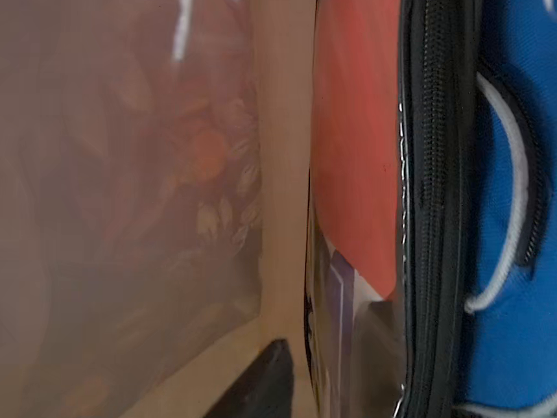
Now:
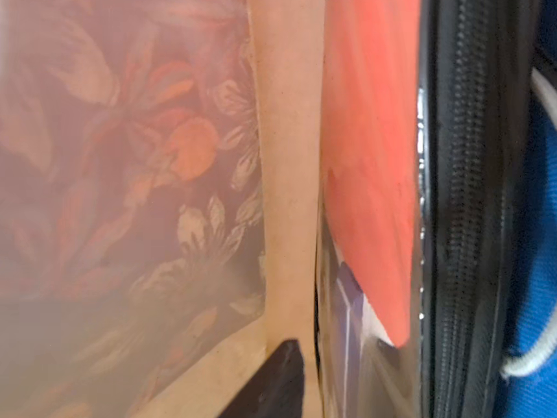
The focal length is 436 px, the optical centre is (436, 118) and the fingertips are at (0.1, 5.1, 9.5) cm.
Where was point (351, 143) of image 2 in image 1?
[340, 145]
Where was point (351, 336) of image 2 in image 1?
[345, 304]
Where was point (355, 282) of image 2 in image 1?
[346, 261]
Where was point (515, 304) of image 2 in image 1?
[469, 247]
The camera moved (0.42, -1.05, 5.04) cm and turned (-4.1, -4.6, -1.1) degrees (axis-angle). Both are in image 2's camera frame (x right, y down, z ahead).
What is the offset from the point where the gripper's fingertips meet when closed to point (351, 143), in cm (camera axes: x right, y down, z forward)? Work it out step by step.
In image 1: (340, 145)
Lens distortion: small
With the camera's turn undone = (340, 145) rotated by (4.1, 4.6, 1.1) degrees = (376, 112)
Shift in y = 112 - 143 = -31 px
Pixels from centre = 112 - 118 = -6 px
Depth = (focal length * move down - pixels from centre * move ahead) / shift = (436 * (-1.05) - (-6) * 5.04) / (-31) = (-457.8 - (-30.24)) / (-31) = -427.56 / (-31) = 13.8 cm
Right of the camera = (x - centre x) * depth / focal length = (351 - 436) * 13.8 / 436 = -2.7 cm
Down from the camera = (y - centre y) * depth / focal length = (143 - 118) * 13.8 / 436 = 0.8 cm
Offset = (right, down, depth) - fingertips = (-2.7, 0.8, 13.8) - (0.1, 5.1, 9.5) = (-2.8, -4.3, 4.3) cm
Between the fingers? no
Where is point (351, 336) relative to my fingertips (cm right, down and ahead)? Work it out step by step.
In image 1: (345, 304)
Lens distortion: small
With the camera's turn undone = (345, 304) rotated by (4.1, 4.6, 1.1) degrees = (380, 265)
Shift in y = 265 - 336 = -71 px
Pixels from centre = 265 - 118 = 147 px
Depth = (focal length * move down - pixels from centre * move ahead) / shift = (436 * (-1.05) - 147 * 5.04) / (-71) = (-457.8 - 740.88) / (-71) = -1198.68 / (-71) = 16.9 cm
Right of the camera ~ -3.3 cm
Down from the camera ~ 7.9 cm
Offset = (right, down, depth) - fingertips = (-3.3, 7.9, 16.9) - (0.1, 5.1, 9.5) = (-3.4, 2.8, 7.4) cm
Between the fingers? no
